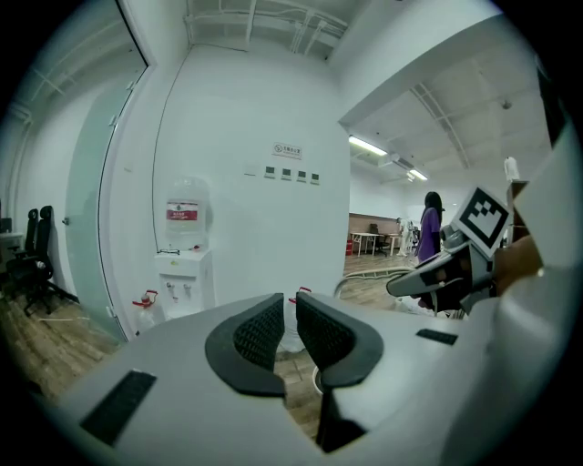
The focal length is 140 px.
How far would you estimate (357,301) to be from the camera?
164.2cm

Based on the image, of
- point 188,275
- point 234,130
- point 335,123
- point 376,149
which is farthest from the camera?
point 376,149

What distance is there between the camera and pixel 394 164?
9.498 feet

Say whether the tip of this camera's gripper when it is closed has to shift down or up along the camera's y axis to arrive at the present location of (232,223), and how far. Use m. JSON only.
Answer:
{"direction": "up", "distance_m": 0.105}

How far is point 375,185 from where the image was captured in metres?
4.14

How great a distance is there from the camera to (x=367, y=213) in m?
4.16

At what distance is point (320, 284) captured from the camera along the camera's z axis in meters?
1.23

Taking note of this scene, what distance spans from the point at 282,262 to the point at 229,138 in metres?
1.05

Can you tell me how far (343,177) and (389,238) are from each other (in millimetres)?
4608

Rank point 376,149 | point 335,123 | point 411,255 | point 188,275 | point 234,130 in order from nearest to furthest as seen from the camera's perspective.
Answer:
point 188,275 < point 234,130 < point 335,123 < point 376,149 < point 411,255

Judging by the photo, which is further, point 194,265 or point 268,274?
point 268,274

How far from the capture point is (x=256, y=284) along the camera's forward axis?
1.04 metres

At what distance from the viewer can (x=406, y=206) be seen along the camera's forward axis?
474.1 centimetres

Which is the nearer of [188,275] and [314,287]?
[188,275]

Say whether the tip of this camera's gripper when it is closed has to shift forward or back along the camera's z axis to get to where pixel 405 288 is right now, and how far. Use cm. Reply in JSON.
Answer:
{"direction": "forward", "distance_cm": 2.4}

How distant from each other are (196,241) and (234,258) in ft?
1.04

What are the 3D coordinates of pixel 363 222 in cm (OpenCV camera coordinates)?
(243.8, -27.1, 431.9)

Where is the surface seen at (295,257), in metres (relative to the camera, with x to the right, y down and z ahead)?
(0.040, 0.221, 1.122)

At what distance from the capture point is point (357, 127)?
8.282 feet

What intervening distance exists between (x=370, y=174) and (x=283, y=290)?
4.64 metres

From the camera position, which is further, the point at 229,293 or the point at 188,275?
the point at 229,293

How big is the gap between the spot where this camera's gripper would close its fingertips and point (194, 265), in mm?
778

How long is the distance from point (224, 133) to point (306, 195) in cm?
81.0

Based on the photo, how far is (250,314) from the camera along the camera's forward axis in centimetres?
7.6

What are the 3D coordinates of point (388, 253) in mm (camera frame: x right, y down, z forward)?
(3512, 827, 4298)

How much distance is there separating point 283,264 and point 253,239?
31.5cm

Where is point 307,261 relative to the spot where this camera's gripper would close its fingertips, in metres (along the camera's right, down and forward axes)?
(0.136, 0.216, 1.050)
